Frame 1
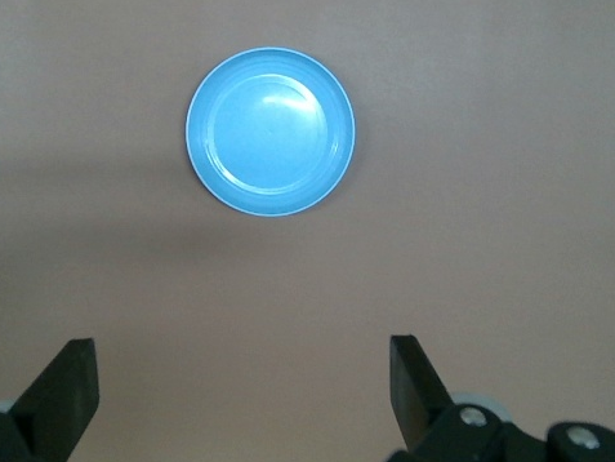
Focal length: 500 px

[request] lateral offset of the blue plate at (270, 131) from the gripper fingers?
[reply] 0.6 centimeters right
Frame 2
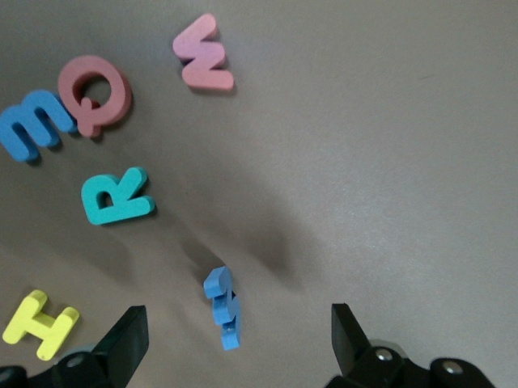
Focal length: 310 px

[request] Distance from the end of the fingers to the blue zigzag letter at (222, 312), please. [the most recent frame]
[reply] 1.3 centimeters
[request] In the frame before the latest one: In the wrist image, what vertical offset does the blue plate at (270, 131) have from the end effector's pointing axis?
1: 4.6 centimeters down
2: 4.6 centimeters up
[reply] 2
